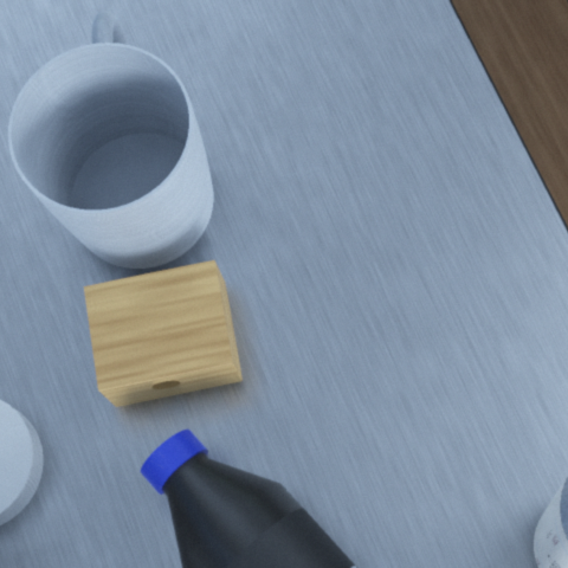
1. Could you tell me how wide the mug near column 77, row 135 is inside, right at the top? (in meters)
0.081
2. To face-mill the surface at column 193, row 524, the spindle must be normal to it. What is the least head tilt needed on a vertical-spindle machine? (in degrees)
39
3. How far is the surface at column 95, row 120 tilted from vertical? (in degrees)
4
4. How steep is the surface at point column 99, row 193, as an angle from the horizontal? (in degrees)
0
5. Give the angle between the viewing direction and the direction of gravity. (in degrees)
18
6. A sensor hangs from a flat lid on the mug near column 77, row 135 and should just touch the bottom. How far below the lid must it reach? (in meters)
0.089
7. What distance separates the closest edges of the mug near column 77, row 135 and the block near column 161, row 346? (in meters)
0.013
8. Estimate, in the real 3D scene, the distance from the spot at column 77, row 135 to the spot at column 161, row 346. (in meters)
0.123
